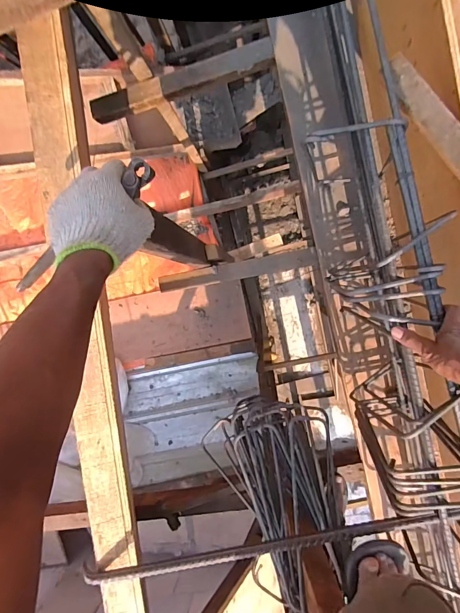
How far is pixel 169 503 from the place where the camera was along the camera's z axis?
104.2 centimetres

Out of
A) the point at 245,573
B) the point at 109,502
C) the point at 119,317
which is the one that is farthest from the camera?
the point at 119,317

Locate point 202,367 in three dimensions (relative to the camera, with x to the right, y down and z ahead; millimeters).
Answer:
(-159, 354, 2100)

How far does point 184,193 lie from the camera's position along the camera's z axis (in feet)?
6.733

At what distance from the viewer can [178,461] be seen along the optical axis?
223.8 centimetres

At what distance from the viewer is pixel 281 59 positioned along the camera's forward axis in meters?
0.910

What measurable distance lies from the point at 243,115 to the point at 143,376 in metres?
1.561

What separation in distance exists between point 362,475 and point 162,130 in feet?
5.246

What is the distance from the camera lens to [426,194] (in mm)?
698

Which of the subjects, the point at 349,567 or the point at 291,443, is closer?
the point at 349,567

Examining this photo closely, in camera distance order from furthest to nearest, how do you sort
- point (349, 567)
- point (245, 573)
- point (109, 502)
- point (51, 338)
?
1. point (245, 573)
2. point (109, 502)
3. point (349, 567)
4. point (51, 338)

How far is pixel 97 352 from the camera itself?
0.633 metres

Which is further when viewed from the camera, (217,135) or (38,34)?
(217,135)

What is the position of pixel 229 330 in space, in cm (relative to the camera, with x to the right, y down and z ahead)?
(-0.4, 13.8, 204.1)

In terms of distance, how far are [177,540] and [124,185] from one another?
2.390 meters

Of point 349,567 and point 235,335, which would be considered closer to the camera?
point 349,567

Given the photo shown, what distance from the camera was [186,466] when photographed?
2241 mm

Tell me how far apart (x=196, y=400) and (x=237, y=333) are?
19.33 inches

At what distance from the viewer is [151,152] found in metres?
1.752

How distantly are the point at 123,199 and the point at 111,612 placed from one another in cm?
73.2

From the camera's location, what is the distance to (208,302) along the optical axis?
202.2cm

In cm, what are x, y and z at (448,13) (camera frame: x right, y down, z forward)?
(32.2, -43.1, 52.8)

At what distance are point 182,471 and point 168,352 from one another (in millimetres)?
789
